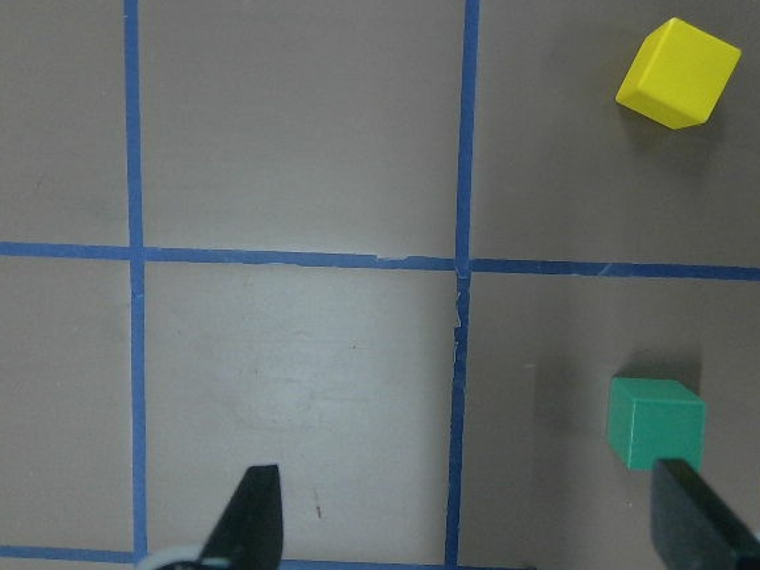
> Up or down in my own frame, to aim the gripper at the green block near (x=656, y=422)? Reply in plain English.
In the gripper's frame, pointing straight at the green block near (x=656, y=422) requires the gripper to move down.
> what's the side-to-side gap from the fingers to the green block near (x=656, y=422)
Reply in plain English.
The side-to-side move that centers the gripper on the green block near (x=656, y=422) is 14.6 centimeters to the right.
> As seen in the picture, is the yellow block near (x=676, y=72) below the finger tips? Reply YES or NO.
NO.
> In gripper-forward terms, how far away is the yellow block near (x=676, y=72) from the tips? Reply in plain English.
The forward offset of the yellow block near (x=676, y=72) from the gripper's fingertips along the gripper's axis is 23.9 centimeters.
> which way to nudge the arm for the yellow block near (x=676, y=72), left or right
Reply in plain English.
To reach the yellow block near (x=676, y=72), the hand has to go right.
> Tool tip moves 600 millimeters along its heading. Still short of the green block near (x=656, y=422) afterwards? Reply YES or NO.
NO
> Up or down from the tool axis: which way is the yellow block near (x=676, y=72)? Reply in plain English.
In the gripper frame, the vertical direction toward the yellow block near (x=676, y=72) is up.
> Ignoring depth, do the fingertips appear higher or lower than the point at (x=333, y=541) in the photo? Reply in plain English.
The fingertips are higher in the photo.
